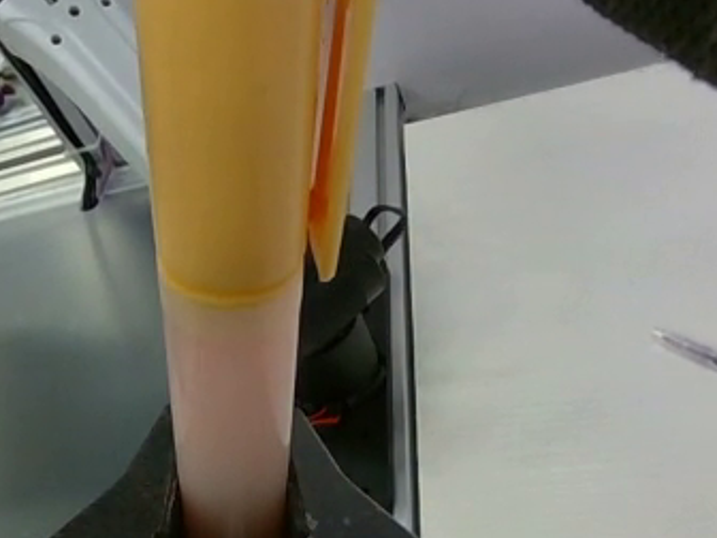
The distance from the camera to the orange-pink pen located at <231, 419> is 9.3 centimetres.
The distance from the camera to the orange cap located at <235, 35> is 6.8 centimetres.
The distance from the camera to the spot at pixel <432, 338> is 57.0 centimetres.
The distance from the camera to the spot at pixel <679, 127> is 63.2 centimetres.
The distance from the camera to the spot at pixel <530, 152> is 66.0 centimetres.
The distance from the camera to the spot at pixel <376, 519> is 9.5 centimetres.
